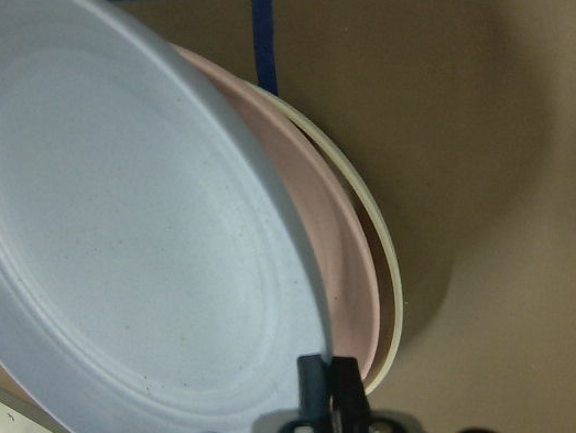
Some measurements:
[INFO] depth diff the spot at 35,292 - the spot at 288,392: 7.2 cm
[INFO] viewer distance to the spot at 53,349: 26.9 cm
[INFO] camera proximity the spot at 520,6 vs the spot at 131,162: the spot at 520,6
[INFO] d(the spot at 520,6, the spot at 53,349): 26.3 cm
[INFO] the spot at 264,311 distance from viewpoint: 18.9 cm
[INFO] real distance the spot at 288,392 to the spot at 268,29: 14.7 cm
